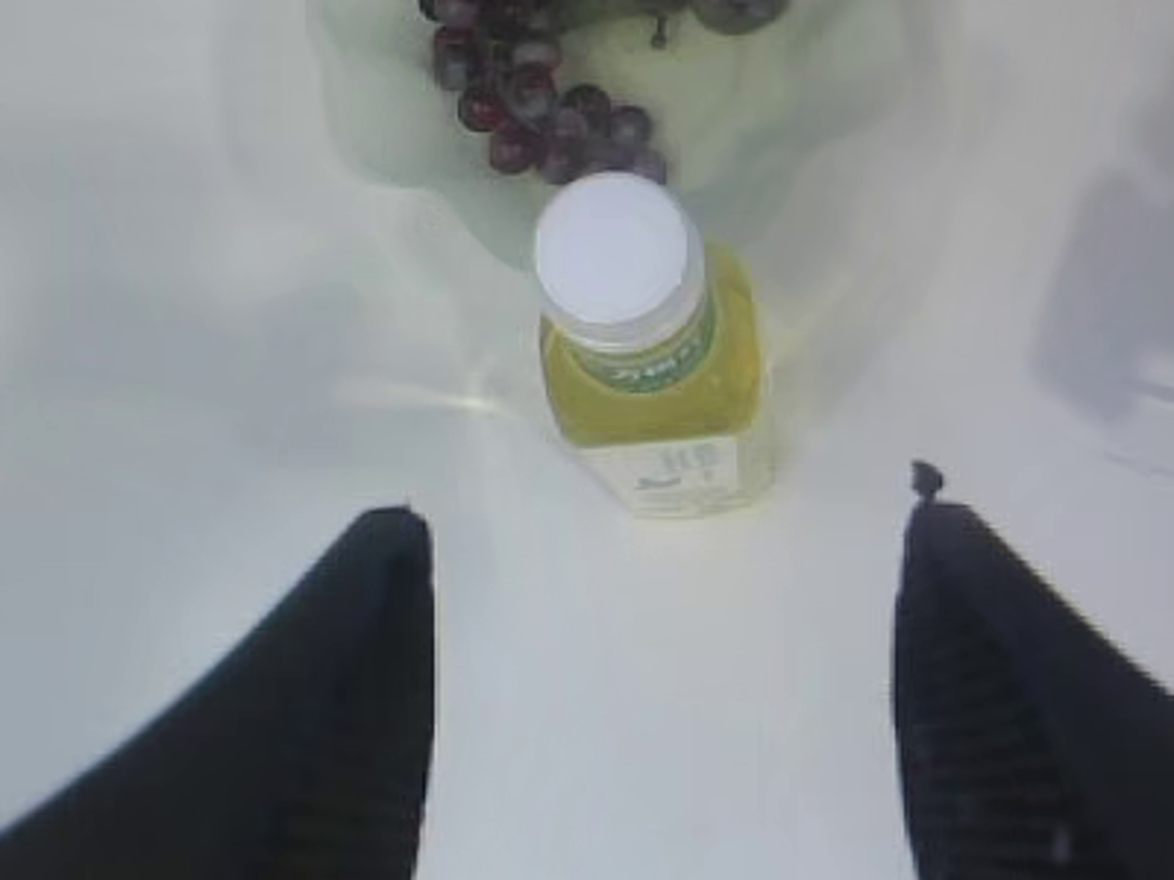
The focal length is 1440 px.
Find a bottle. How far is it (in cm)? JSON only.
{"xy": [650, 315], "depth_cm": 33.4}
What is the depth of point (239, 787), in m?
0.078
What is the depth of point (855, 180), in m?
0.556
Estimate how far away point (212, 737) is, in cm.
8.3
